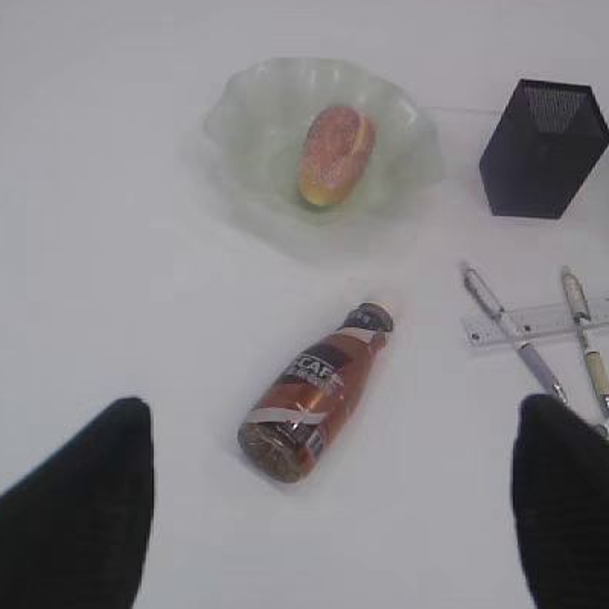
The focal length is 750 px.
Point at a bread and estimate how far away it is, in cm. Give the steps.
Position in the image: (338, 146)
Edges: (317, 204), (352, 108)
Span in pixels = sqrt((352 - 317)^2 + (204 - 108)^2) = 102 px
Real span ≈ 9.5 cm
Distance = focal length * real span / span in pixels = 750 * 9.5 / 102 = 69.9 cm
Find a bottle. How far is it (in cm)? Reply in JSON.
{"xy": [300, 414], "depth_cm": 49.7}
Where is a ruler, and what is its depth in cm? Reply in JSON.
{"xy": [541, 322], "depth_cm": 65.5}
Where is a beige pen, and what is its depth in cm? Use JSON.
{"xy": [571, 285], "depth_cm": 68.4}
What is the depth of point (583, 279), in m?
0.699
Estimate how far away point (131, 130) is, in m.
0.710
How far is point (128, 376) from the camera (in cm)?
55.5
